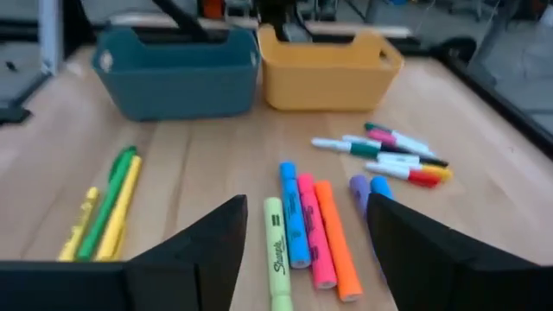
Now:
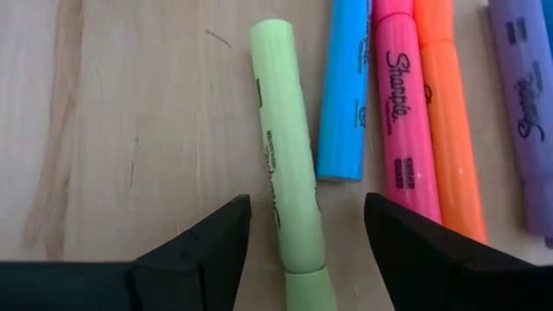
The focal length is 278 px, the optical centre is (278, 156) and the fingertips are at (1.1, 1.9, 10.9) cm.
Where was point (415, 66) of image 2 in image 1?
[316, 211]
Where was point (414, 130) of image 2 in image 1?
[317, 236]
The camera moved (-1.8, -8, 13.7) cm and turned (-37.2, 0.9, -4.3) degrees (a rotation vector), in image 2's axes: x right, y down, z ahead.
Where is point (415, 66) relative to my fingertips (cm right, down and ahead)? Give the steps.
Same point in image 1: (316, 211)
Lens distortion: small
Corrected for the turn = (316, 211) rotated by (37.2, -0.9, 4.3) degrees = (317, 24)
Disparity in x = 317 − 415 = -98 px
Pixels from centre = 317 − 278 = 39 px
Depth = (focal length × move right − pixels from centre × move ahead) ÷ disparity = (278 × (-1.8) − 39 × 13.7) ÷ (-98) = (-500.4 − 534.3) ÷ (-98) = -1034.7 ÷ (-98) = 10.6 cm
Right of the camera = (x − centre x) × depth ÷ focal length = (415 − 278) × 10.6 ÷ 278 = 5.2 cm
Down from the camera = (y − centre y) × depth ÷ focal length = (66 − 156) × 10.6 ÷ 278 = -3.4 cm
From the fingertips = (right, down, depth) − fingertips = (5.2, -3.4, 10.6) − (1.1, 1.9, 10.9) = (4.1, -5.3, -0.3) cm
Between the fingers? no
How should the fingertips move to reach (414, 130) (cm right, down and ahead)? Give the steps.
Same point in image 1: (317, 236)
Lens distortion: small
Corrected for the turn = (317, 236) rotated by (37.2, -0.9, 4.3) degrees = (314, 51)
Disparity in x = 314 − 414 = -100 px
Pixels from centre = 314 − 278 = 36 px
Depth = (focal length × move right − pixels from centre × move ahead) ÷ disparity = (278 × (-1.8) − 36 × 13.7) ÷ (-100) = (-500.4 − 493.2) ÷ (-100) = -993.6 ÷ (-100) = 9.9 cm
Right of the camera = (x − centre x) × depth ÷ focal length = (414 − 278) × 9.9 ÷ 278 = 4.8 cm
Down from the camera = (y − centre y) × depth ÷ focal length = (130 − 156) × 9.9 ÷ 278 = -0.9 cm
From the fingertips = (right, down, depth) − fingertips = (4.8, -0.9, 9.9) − (1.1, 1.9, 10.9) = (3.7, -2.8, -1.0) cm
Between the fingers? no
